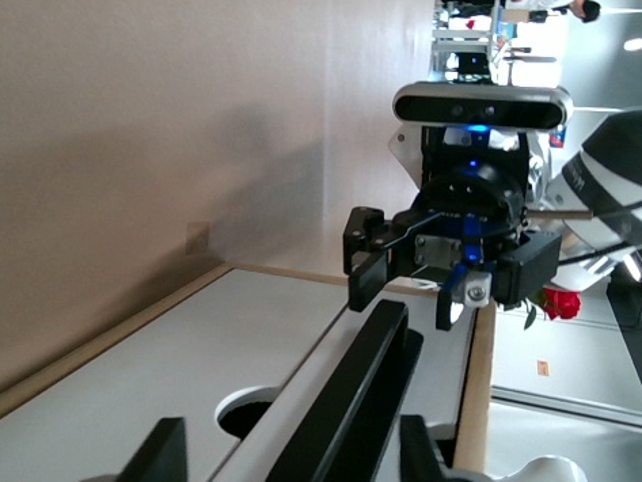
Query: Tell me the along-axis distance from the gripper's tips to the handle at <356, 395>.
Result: For the fingertips to be even with the handle at <356, 395>, the arm must advance 34 millimeters.
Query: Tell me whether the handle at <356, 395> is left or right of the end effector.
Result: Relative to the end effector, the handle at <356, 395> falls on the right.
